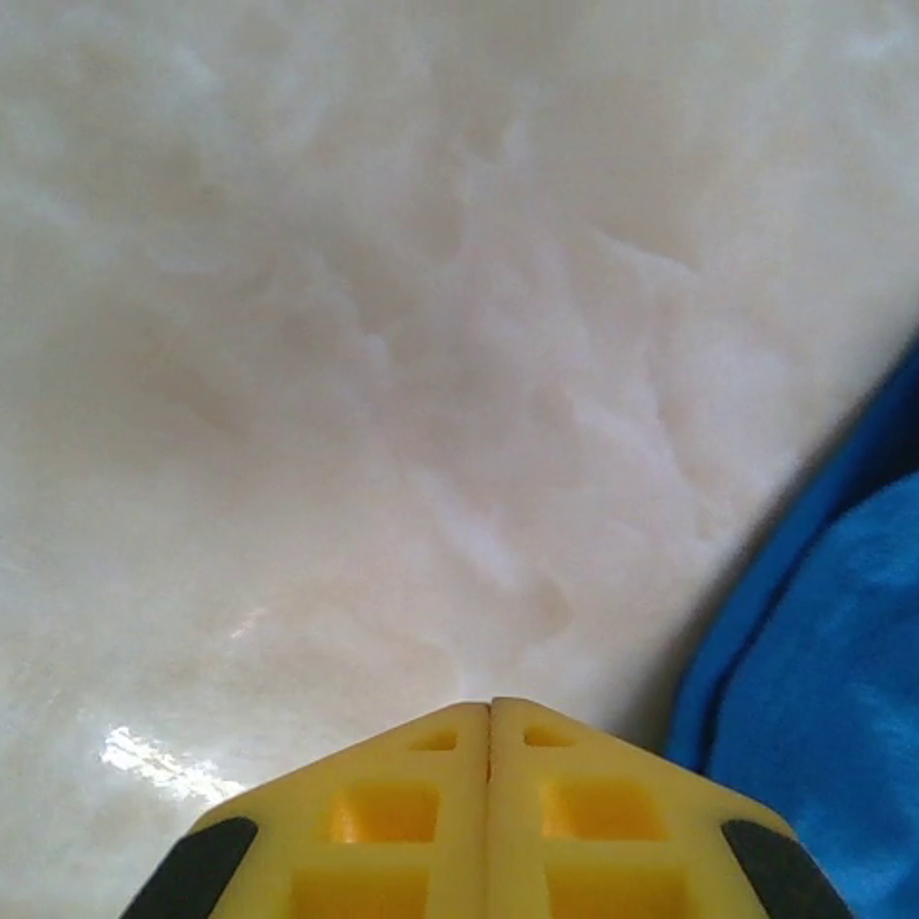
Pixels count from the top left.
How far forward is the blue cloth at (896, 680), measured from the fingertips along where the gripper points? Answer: 0.064 m
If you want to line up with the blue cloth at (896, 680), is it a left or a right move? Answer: Right
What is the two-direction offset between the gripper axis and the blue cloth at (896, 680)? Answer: Right: 0.094 m, down: 0.048 m
